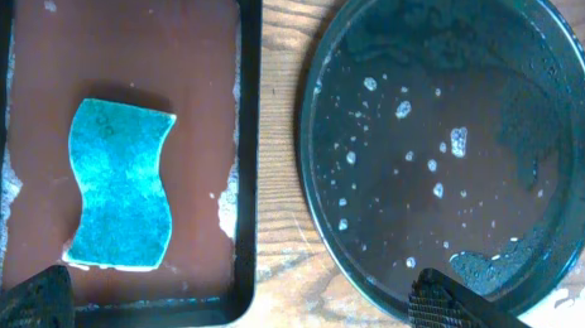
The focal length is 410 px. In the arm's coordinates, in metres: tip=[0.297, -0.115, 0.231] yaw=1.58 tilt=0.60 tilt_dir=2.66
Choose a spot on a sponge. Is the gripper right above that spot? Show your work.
Sponge: at (120, 201)
Spot straight below the gripper: (150, 208)
Error right in the picture ≈ -0.022 m
Error up in the picture ≈ 0.005 m
Picture right, in the arm's axes = (cos(yaw), sin(yaw)) = (cos(1.58), sin(1.58)) = (-0.009, 1.000)
Picture up, in the arm's axes = (-sin(yaw), cos(yaw)) = (-1.000, -0.009)
Move = error right × picture right + error up × picture up = -0.022 × (-0.009, 1.000) + 0.005 × (-1.000, -0.009) = (-0.005, -0.022) m
Goal = tip + move = (0.297, -0.115) + (-0.005, -0.022) = (0.292, -0.137) m
Distance to move = √((-0.005)² + (-0.022)²) = 0.023 m
Lined up (within 0.02 m)? 0.023 ≥ 0.02, so no
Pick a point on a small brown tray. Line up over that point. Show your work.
Small brown tray: at (37, 67)
Spot straight below the gripper: (150, 208)
Error right in the picture ≈ -0.083 m
Error up in the picture ≈ 0.101 m
Picture right, in the arm's axes = (cos(yaw), sin(yaw)) = (cos(1.58), sin(1.58)) = (-0.009, 1.000)
Picture up, in the arm's axes = (-sin(yaw), cos(yaw)) = (-1.000, -0.009)
Move = error right × picture right + error up × picture up = -0.083 × (-0.009, 1.000) + 0.101 × (-1.000, -0.009) = (-0.100, -0.084) m
Goal = tip + move = (0.297, -0.115) + (-0.100, -0.084) = (0.197, -0.199) m
Distance to move = √((-0.100)² + (-0.084)²) = 0.131 m
Already lined up (within 0.02 m)? 0.131 ≥ 0.02, so no
